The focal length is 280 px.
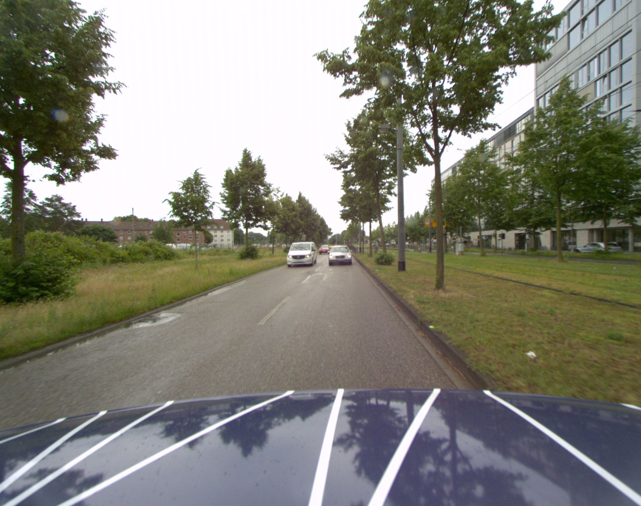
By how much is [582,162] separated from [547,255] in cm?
2228

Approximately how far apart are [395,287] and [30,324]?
348 inches

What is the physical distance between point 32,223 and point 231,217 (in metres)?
80.8

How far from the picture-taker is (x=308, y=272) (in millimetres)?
17247

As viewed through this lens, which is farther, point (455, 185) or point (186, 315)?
point (455, 185)

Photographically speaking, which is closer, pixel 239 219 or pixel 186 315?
pixel 186 315

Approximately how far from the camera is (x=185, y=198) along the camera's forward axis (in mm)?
18570

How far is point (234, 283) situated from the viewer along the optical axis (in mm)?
13115

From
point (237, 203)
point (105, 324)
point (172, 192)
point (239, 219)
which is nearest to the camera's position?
point (105, 324)

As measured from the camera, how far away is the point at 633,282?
922 centimetres

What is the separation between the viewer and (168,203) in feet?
59.9

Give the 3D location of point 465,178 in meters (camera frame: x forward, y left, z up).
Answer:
(25.19, -13.55, 6.94)

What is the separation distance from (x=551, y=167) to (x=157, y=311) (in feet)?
66.7

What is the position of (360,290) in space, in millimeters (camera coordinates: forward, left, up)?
(10283, -1495, -1345)

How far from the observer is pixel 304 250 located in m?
21.8

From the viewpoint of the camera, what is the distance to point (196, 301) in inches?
376

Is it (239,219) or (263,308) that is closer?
(263,308)

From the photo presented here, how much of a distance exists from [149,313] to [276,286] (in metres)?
5.02

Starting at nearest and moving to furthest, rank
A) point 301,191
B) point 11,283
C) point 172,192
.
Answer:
1. point 11,283
2. point 172,192
3. point 301,191

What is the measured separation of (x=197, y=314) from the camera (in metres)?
7.77

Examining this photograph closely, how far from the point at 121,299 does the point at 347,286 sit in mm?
7224

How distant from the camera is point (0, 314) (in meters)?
7.76

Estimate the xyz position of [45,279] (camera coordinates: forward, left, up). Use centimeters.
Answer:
(897, 796, -77)
